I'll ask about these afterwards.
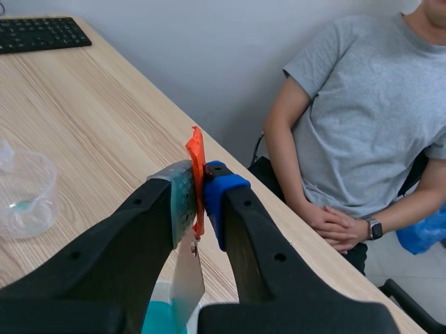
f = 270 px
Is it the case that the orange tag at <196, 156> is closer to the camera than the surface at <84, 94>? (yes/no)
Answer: Yes
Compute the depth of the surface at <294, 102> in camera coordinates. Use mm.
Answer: 793
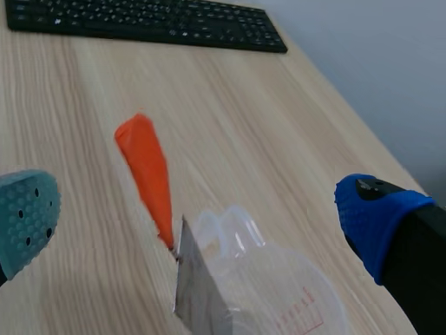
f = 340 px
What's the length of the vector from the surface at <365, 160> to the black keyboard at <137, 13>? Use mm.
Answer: 382
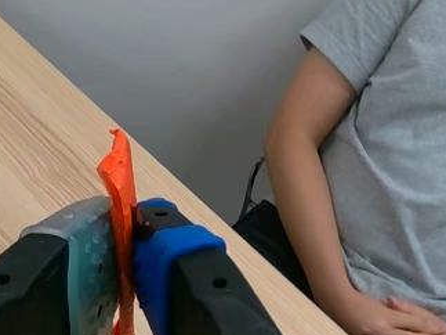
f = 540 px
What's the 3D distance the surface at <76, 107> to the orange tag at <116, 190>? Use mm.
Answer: 547
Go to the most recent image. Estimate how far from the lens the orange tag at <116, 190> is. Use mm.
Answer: 116
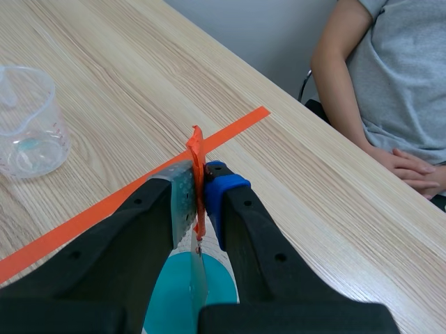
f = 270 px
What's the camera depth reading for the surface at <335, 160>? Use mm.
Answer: 394
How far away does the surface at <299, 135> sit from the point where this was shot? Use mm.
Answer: 409
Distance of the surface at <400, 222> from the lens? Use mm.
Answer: 352
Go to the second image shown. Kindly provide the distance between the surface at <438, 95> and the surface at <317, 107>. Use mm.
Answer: 357
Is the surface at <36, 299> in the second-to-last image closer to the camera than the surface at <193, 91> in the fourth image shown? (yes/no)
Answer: Yes
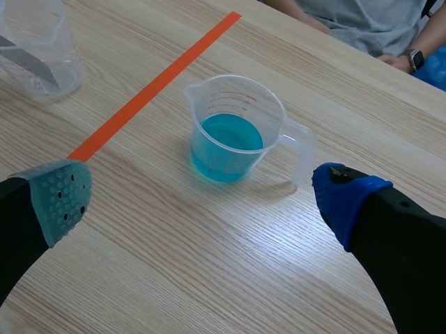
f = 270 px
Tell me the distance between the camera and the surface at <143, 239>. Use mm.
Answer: 270
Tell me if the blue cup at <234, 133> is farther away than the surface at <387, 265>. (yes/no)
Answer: Yes
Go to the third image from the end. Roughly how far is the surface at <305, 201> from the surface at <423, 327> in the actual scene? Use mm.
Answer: 225
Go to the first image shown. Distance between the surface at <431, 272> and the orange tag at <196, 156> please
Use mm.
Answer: 2069
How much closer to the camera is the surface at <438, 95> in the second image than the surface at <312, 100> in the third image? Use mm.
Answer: 134
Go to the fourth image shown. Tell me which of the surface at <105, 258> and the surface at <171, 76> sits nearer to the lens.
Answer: surface at <105, 258>
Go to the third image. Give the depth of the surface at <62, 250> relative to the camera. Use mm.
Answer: 96
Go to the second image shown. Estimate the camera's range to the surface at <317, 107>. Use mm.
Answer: 516
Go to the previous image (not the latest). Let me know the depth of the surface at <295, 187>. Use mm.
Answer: 354
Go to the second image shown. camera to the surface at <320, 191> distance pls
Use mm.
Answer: 397
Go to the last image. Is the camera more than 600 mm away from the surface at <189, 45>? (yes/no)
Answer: No
